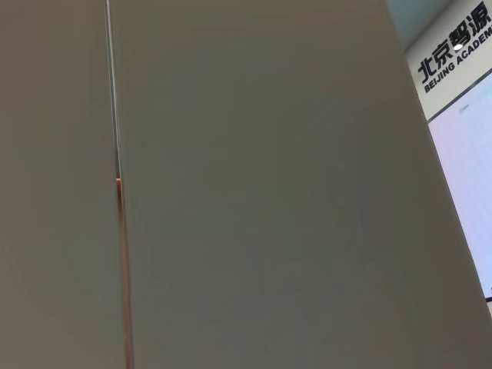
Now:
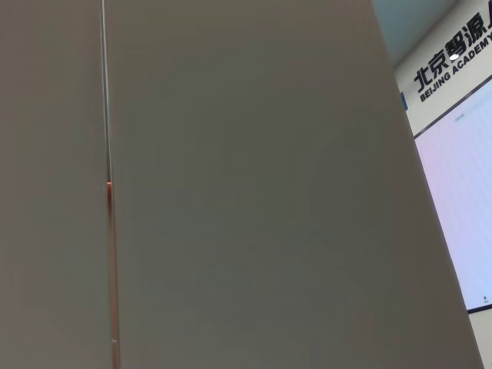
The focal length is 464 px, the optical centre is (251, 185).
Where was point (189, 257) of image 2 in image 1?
[200, 254]
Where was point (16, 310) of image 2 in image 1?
[27, 309]
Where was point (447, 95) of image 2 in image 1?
[451, 86]
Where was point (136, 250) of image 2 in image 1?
[147, 247]
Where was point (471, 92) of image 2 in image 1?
[476, 82]
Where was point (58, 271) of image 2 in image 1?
[68, 269]
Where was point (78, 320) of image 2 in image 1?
[90, 318]
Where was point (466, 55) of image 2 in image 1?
[470, 45]
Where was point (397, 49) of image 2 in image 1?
[400, 40]
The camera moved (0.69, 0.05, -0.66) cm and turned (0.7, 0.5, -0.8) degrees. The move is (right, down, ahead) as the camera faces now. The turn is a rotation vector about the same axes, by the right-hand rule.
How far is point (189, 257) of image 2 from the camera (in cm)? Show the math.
Match in image 1: (200, 254)
Lens distortion: small
Without the rotation = (200, 254) rotated by (-0.7, -0.5, 0.8) degrees = (195, 259)
Disparity in x = 195 − 189 = 6 px, too small to triangulate
Estimated depth ≈ 45.3 cm
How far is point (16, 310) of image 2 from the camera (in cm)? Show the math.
Match in image 1: (27, 309)
Lens distortion: small
Without the rotation = (27, 309) rotated by (-0.7, -0.5, 0.8) degrees = (19, 312)
Disparity in x = 19 − 16 = 3 px, too small to triangulate
Estimated depth ≈ 38.6 cm
